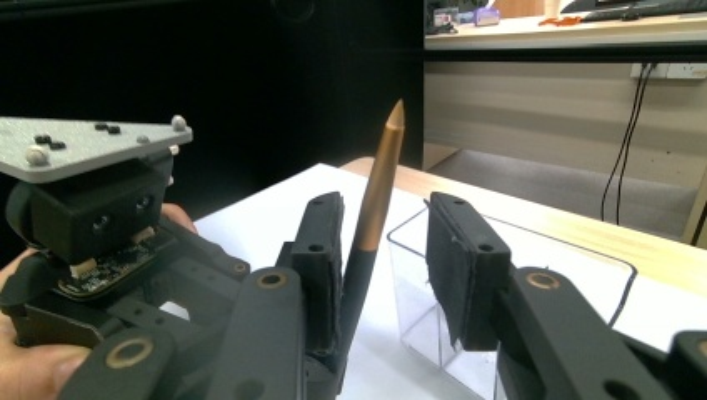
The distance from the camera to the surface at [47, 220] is 124 mm.
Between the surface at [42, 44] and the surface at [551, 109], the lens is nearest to the surface at [42, 44].
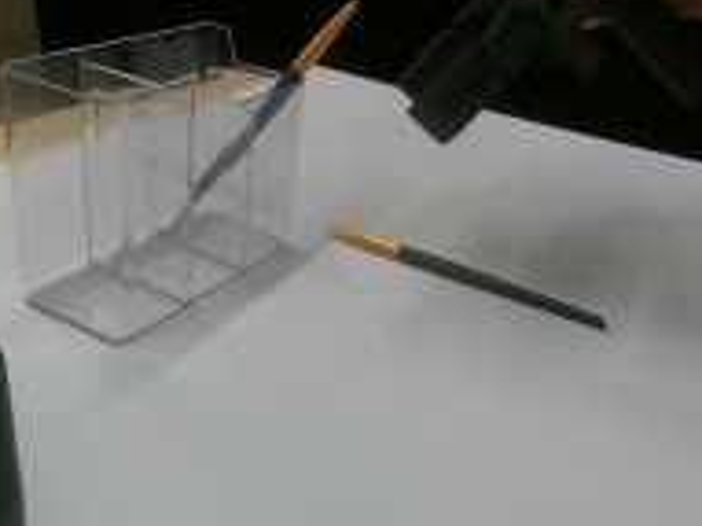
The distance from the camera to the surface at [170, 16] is 1501 mm.
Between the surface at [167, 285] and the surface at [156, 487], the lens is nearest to the surface at [156, 487].
